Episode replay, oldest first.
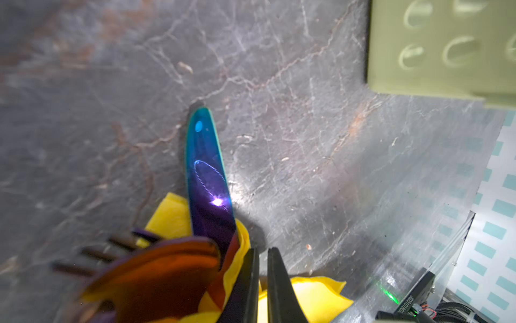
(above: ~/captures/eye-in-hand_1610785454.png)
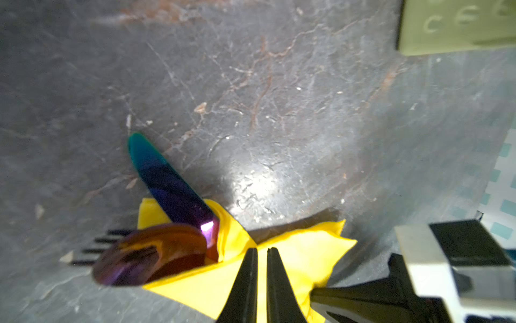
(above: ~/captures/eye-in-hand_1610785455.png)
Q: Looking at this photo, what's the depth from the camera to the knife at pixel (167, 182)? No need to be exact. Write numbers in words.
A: nine centimetres
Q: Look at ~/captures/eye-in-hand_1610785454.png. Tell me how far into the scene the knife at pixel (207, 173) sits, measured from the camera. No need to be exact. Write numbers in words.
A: seven centimetres
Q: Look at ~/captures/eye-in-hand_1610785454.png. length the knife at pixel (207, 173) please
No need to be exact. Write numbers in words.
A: five centimetres
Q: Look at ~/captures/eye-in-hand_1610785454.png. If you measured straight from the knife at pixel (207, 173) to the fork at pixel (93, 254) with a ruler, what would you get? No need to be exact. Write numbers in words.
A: four centimetres
